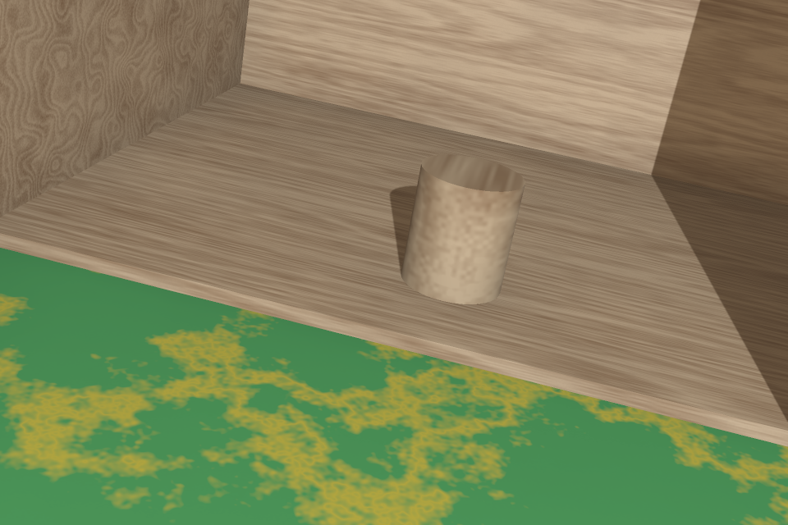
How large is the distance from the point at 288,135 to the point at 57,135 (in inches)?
6.25

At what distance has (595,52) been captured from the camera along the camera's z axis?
598mm

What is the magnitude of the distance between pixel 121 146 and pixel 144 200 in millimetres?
67

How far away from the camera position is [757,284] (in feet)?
1.561

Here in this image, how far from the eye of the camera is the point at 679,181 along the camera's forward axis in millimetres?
613

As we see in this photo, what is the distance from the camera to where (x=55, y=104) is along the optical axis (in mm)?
424

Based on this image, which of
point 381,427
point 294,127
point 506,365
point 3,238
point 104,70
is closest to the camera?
point 381,427

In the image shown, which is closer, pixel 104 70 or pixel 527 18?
pixel 104 70

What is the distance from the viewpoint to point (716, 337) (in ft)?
1.352

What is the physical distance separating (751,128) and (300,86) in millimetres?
274

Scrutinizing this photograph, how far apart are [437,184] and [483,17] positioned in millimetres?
249

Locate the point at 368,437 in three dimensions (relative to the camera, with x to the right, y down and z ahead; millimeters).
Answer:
(-8, 54, 314)

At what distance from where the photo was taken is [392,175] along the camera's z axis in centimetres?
53.3

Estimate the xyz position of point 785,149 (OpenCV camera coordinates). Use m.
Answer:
(0.228, -0.066, 0.595)

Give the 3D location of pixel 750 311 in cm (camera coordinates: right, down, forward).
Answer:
(15.5, 2.1, 44.4)

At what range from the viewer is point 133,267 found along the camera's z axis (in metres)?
0.382

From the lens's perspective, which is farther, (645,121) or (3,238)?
(645,121)

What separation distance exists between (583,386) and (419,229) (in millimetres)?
89

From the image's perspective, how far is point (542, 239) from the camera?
48.3 cm

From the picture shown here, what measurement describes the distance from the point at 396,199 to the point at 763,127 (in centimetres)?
23.8

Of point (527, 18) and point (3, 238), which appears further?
point (527, 18)

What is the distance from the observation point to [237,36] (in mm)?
625

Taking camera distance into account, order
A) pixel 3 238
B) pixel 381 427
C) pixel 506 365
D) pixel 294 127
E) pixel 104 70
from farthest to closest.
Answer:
1. pixel 294 127
2. pixel 104 70
3. pixel 3 238
4. pixel 506 365
5. pixel 381 427
